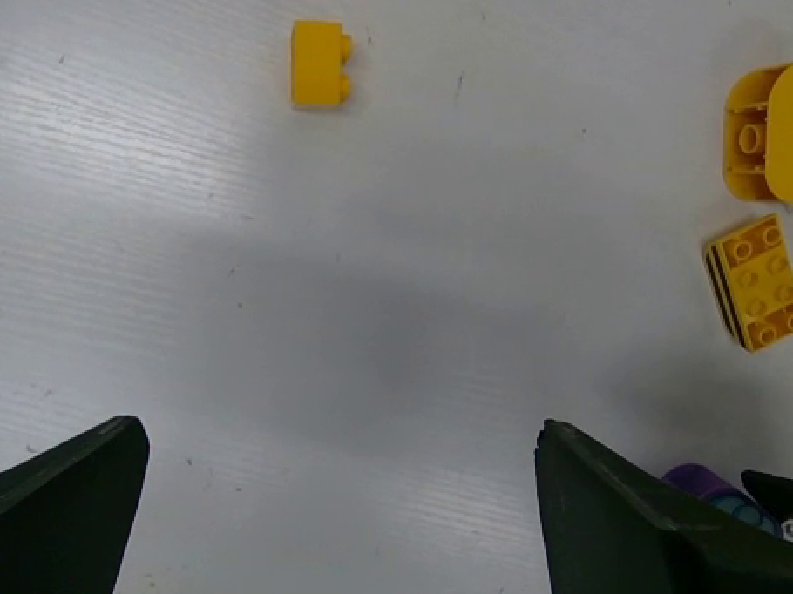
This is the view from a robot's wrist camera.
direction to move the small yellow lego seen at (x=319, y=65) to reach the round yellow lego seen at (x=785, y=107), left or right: right
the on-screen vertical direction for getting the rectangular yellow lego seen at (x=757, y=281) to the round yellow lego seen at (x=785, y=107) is up
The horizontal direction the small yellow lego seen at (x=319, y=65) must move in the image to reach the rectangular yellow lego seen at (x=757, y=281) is right.
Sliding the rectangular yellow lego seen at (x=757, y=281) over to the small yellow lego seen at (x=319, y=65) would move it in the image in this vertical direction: up.
